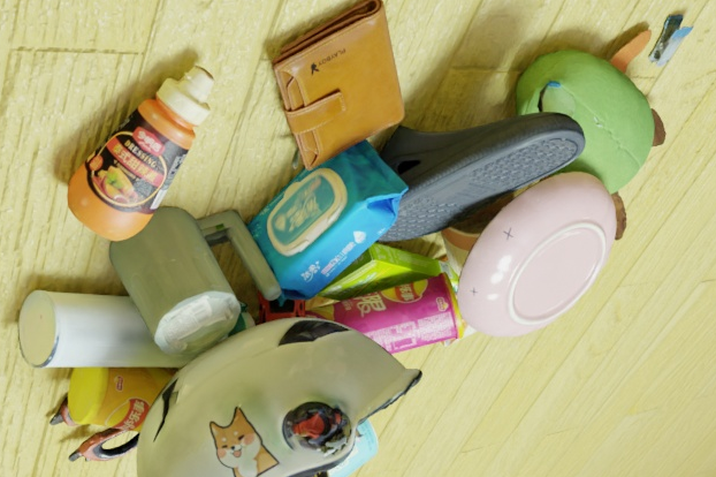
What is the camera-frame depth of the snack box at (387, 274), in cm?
112.1
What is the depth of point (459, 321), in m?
1.24
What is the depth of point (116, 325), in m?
0.94
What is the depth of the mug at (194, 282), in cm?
91.7
